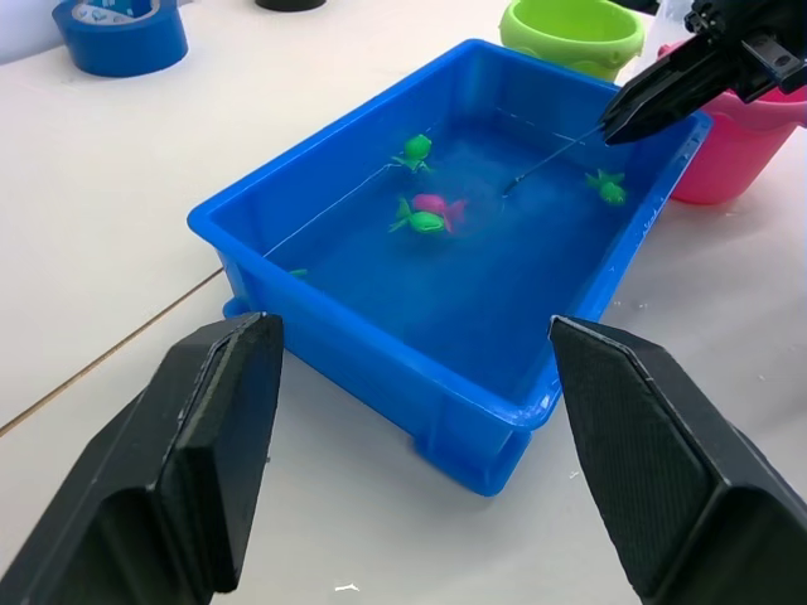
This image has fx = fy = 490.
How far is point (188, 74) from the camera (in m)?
0.46
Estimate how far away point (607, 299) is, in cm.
20.4
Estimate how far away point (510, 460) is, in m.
0.21
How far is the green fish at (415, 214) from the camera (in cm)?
31.2
